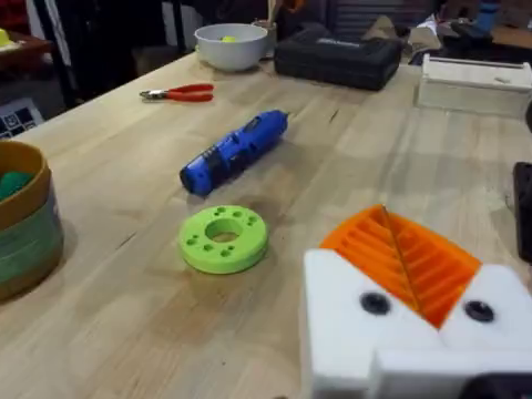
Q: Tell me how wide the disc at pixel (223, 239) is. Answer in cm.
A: 9 cm
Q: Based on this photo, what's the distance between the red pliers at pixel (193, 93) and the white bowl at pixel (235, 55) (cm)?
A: 13 cm
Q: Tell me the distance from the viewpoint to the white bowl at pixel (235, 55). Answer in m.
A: 0.81 m
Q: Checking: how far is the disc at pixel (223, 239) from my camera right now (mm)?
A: 422 mm
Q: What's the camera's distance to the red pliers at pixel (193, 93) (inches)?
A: 29 in
